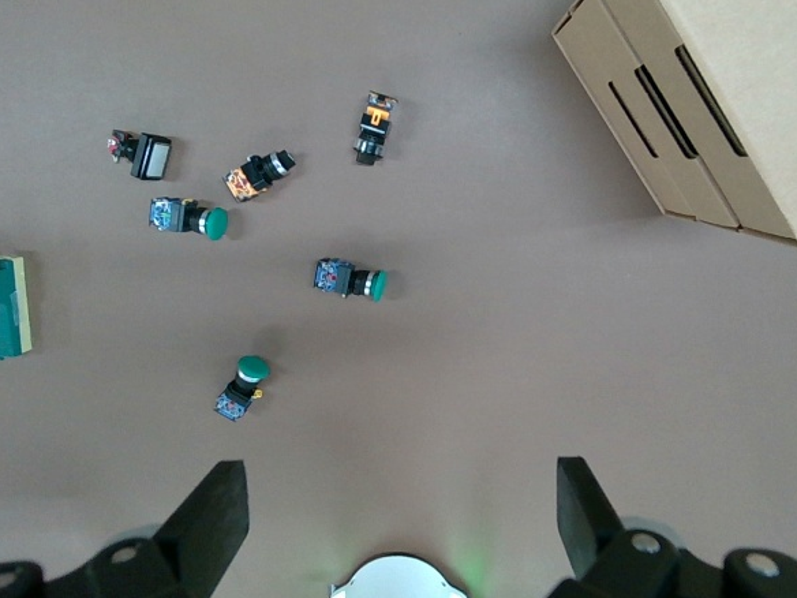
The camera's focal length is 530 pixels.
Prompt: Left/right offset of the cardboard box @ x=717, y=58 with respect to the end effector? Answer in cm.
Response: Right by 19.5cm.

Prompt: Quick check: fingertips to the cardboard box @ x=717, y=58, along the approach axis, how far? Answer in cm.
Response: 19.7cm.

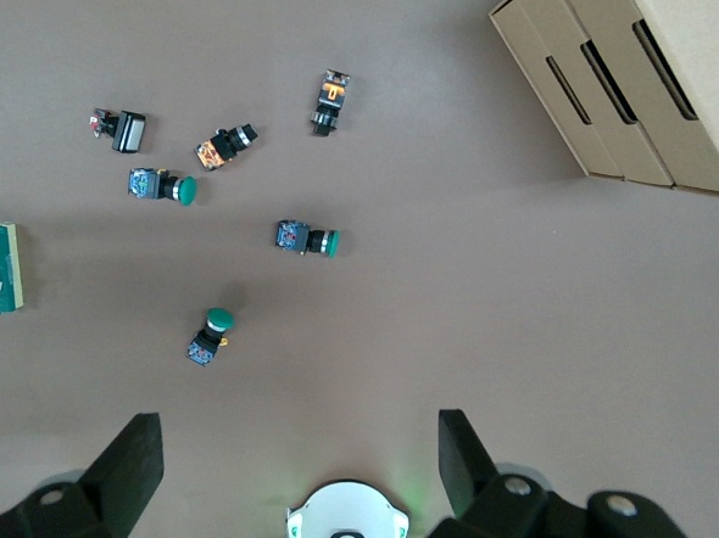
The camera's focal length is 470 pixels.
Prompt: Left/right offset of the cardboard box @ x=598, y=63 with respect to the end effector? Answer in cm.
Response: Right by 25.5cm.

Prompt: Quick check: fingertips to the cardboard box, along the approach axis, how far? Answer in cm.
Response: 28.1cm.

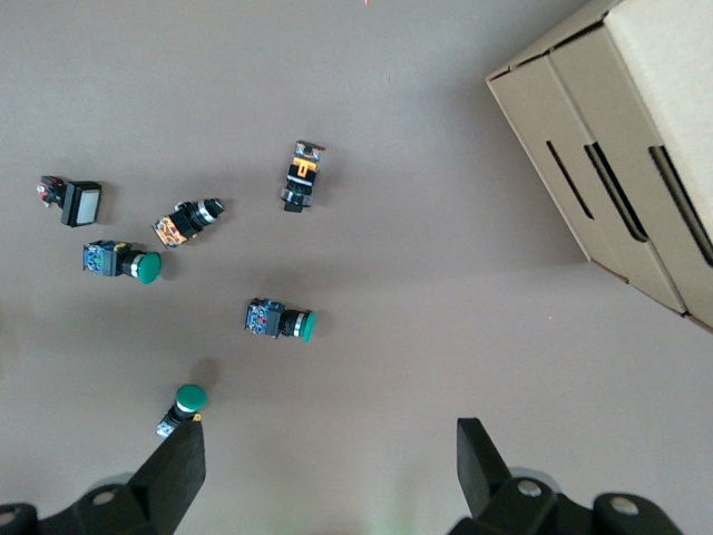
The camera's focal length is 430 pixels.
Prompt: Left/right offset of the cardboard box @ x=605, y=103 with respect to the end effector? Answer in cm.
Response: Right by 16.0cm.

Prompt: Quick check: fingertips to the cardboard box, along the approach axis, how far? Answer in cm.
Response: 11.0cm.

